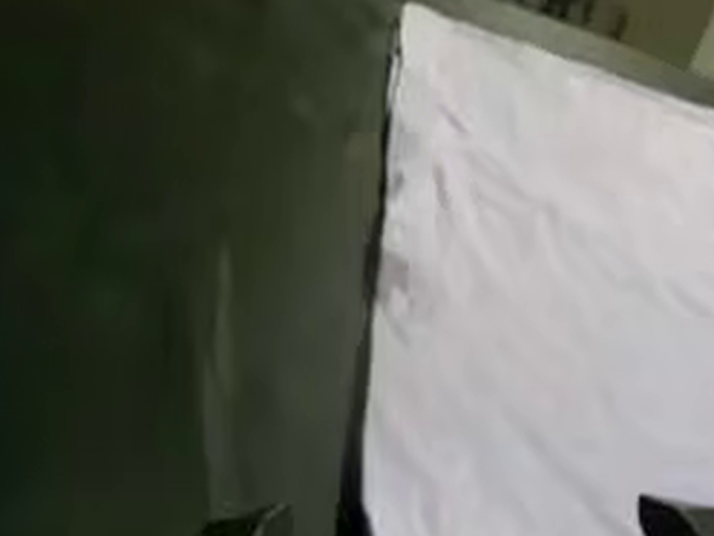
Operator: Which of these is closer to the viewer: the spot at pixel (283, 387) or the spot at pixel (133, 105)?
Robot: the spot at pixel (283, 387)
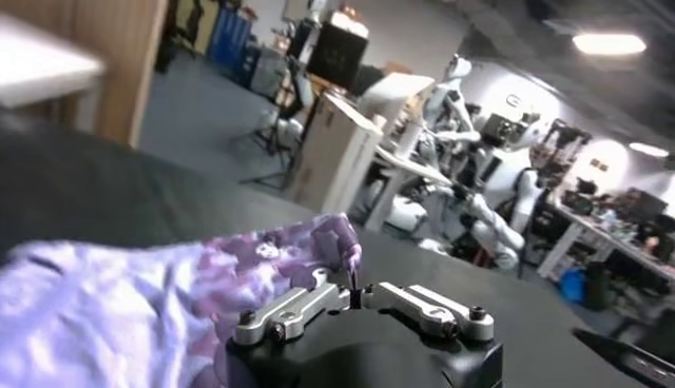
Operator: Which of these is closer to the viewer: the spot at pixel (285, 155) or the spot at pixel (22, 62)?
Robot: the spot at pixel (22, 62)
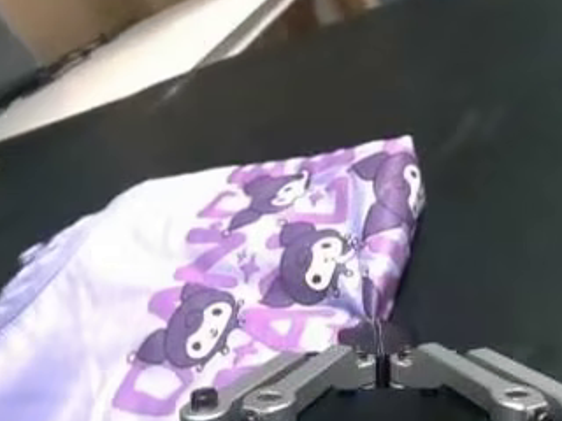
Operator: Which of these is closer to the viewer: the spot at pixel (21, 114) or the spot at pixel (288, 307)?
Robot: the spot at pixel (288, 307)
